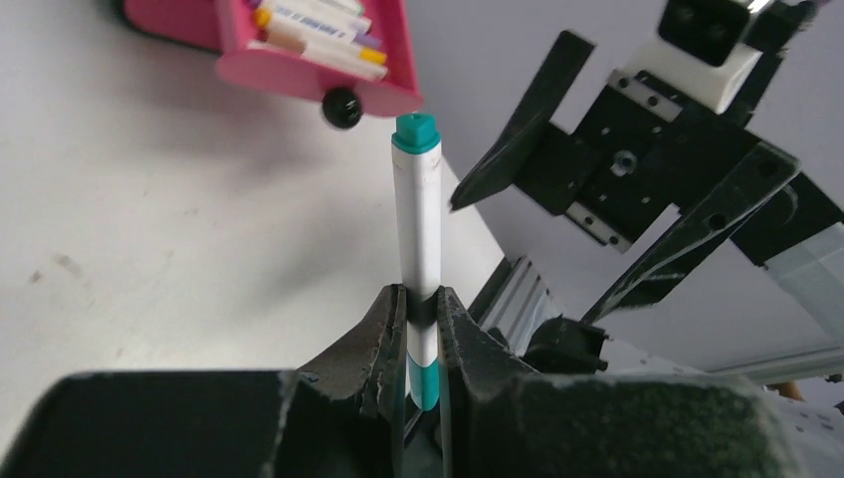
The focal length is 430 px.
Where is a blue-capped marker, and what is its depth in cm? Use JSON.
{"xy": [417, 144], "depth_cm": 10.9}
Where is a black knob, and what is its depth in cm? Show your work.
Pixel: (341, 102)
Edges: (342, 88), (342, 128)
Size in pixels = 128 - 88 = 40 px
True size: about 2.9 cm
Distance = focal length * true size / size in pixels = 430 * 2.9 / 40 = 31.2 cm
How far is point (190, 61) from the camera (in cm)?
37.8
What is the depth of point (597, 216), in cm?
27.9
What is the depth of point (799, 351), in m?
0.60
